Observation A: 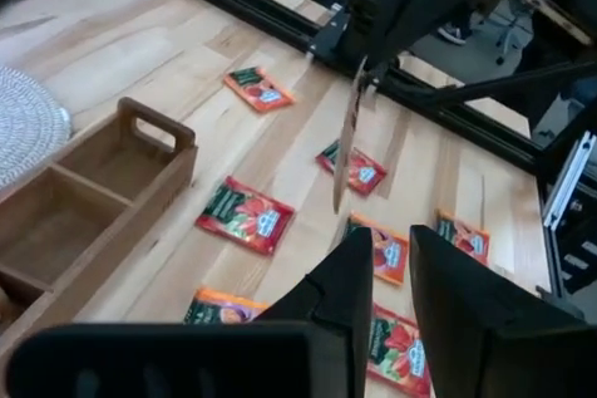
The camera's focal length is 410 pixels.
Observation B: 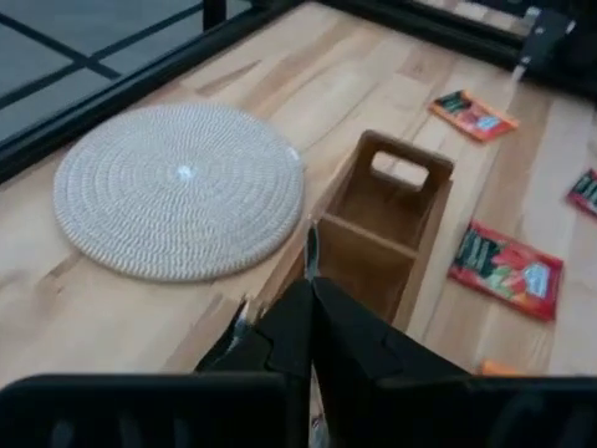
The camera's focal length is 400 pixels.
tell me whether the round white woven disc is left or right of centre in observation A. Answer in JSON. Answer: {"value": "left"}
